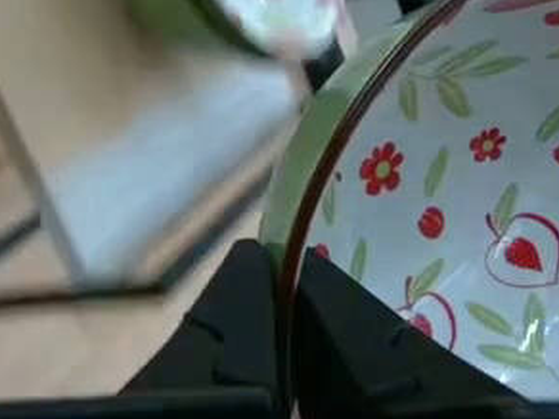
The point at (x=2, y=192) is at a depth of 15.1 inches.
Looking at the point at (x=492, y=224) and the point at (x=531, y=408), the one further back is the point at (x=492, y=224).
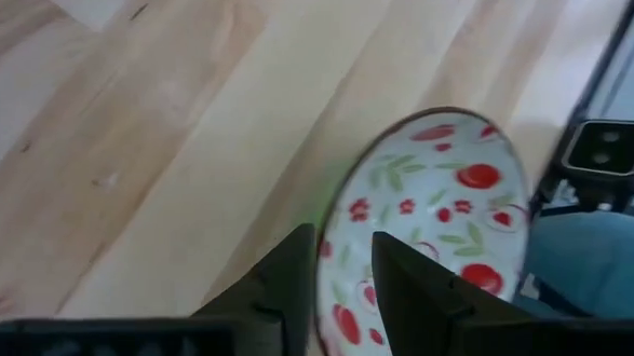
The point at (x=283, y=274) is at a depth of 2.9 inches.
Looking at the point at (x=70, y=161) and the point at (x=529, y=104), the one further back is the point at (x=529, y=104).
